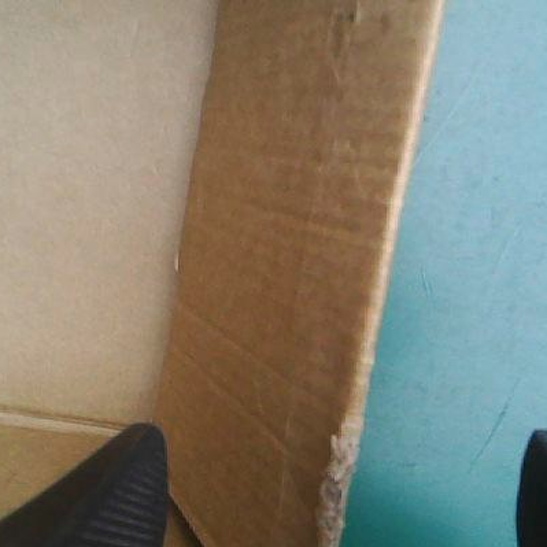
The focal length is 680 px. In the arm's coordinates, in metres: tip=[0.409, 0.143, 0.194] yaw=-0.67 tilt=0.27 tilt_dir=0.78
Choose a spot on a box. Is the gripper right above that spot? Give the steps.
Box: at (71, 309)
Going straight down, the gripper lands at: (344, 472)
Error right in the image ~ -0.083 m
Error up in the image ~ 0.017 m
Image right, in the arm's axes = (cos(yaw), sin(yaw)) = (cos(-0.67), sin(-0.67)) = (0.784, -0.621)
Image up, in the arm's axes = (-sin(yaw), cos(yaw)) = (0.621, 0.784)
Move = error right * image right + error up * image up = -0.083 * (0.784, -0.621) + 0.017 * (0.621, 0.784) = (-0.055, 0.065) m
Target = tip + move = (0.409, 0.143) + (-0.055, 0.065) = (0.354, 0.208) m
Distance to move = sqrt((-0.055)**2 + 0.065**2) = 0.085 m
Lined up (within 0.02 m)? 0.085 >= 0.02, so no
